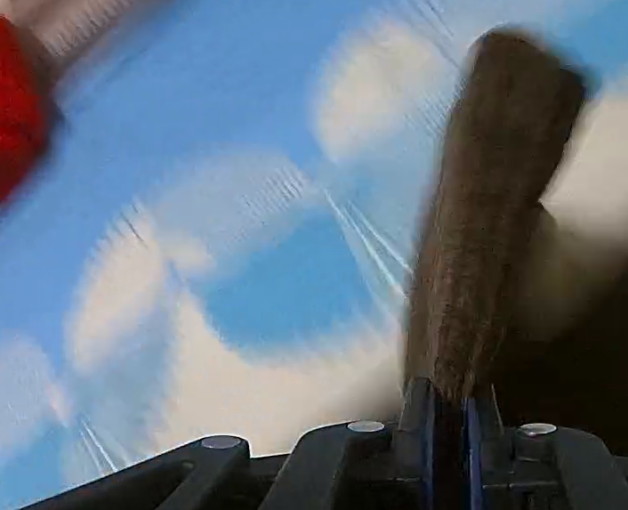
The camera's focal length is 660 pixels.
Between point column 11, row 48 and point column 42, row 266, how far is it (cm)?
They're about 51.9 cm apart.

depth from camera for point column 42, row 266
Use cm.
72.9 cm or so.

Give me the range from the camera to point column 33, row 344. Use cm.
Roughly 64.5 cm.

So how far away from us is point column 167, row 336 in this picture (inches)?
Its depth is about 20.4 in.

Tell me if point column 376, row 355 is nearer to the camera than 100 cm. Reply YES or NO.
YES.

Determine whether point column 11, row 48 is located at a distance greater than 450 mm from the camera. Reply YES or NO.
YES.

